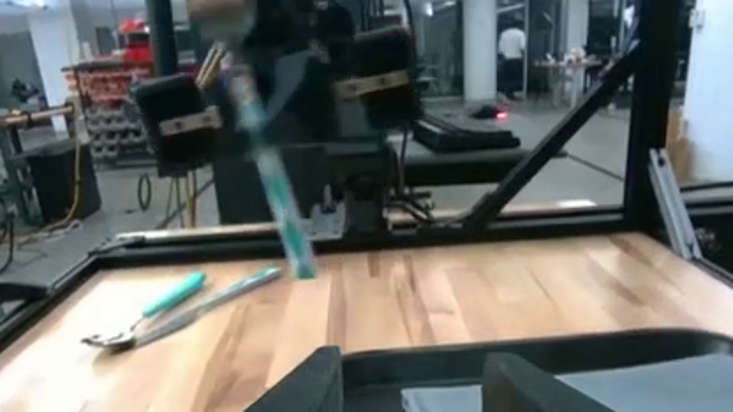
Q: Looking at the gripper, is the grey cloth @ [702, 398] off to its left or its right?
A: Right.
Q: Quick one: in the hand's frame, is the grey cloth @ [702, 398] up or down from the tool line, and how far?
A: 5.9 inches down.
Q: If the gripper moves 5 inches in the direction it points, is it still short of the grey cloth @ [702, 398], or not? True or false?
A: True.
